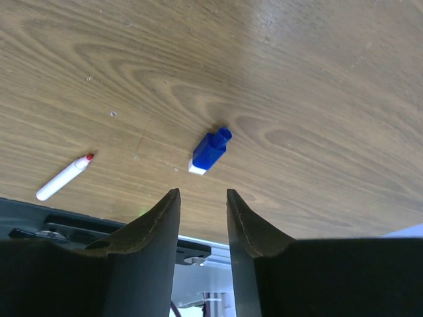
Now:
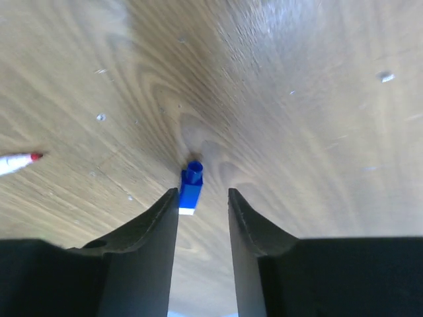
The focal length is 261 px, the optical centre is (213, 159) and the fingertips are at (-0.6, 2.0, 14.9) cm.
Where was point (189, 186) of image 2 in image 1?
[214, 151]
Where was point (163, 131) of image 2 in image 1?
[166, 107]
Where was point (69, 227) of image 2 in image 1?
[146, 200]
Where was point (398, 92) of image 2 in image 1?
out of view
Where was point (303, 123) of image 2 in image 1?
[304, 50]
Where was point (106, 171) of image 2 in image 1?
[144, 153]
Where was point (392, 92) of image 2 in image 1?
out of view
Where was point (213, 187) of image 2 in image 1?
[241, 142]
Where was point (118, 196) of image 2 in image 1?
[166, 170]
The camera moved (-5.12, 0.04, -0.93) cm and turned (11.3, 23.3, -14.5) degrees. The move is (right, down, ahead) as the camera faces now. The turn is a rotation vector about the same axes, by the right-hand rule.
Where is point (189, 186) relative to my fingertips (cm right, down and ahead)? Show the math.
In image 1: (214, 151)
Lens distortion: small
Without the rotation = (214, 151) rotated by (-11.3, -23.3, 14.5) degrees = (97, 191)
Disparity in x = 97 − 189 = -92 px
Pixels from centre = 97 − 213 = -116 px
Depth = (focal length × move right − pixels from centre × move ahead) ÷ disparity = (261 × (-5.12) − (-116) × (-0.93)) ÷ (-92) = (-1336.32 − 107.88) ÷ (-92) = -1444.2 ÷ (-92) = 15.7 cm
Right of the camera = (x − centre x) × depth ÷ focal length = (189 − 213) × 15.7 ÷ 261 = -1.4 cm
Down from the camera = (y − centre y) × depth ÷ focal length = (186 − 159) × 15.7 ÷ 261 = 1.6 cm
Offset = (right, down, depth) − fingertips = (-1.4, 1.6, 15.7) − (-0.6, 2.0, 14.9) = (-0.8, -0.4, 0.8) cm
Would closing now pinch that exact spot? maybe
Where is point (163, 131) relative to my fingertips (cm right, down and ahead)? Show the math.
In image 1: (166, 107)
Lens distortion: small
Without the rotation = (166, 107) rotated by (-11.3, -23.3, 14.5) degrees = (55, 129)
Disparity in x = 55 − 163 = -108 px
Pixels from centre = 55 − 213 = -158 px
Depth = (focal length × move right − pixels from centre × move ahead) ÷ disparity = (261 × (-5.12) − (-158) × (-0.93)) ÷ (-108) = (-1336.32 − 146.94) ÷ (-108) = -1483.26 ÷ (-108) = 13.7 cm
Right of the camera = (x − centre x) × depth ÷ focal length = (163 − 213) × 13.7 ÷ 261 = -2.6 cm
Down from the camera = (y − centre y) × depth ÷ focal length = (131 − 159) × 13.7 ÷ 261 = -1.5 cm
Offset = (right, down, depth) − fingertips = (-2.6, -1.5, 13.7) − (-0.6, 2.0, 14.9) = (-2.0, -3.5, -1.2) cm
Would closing now pinch that exact spot? no
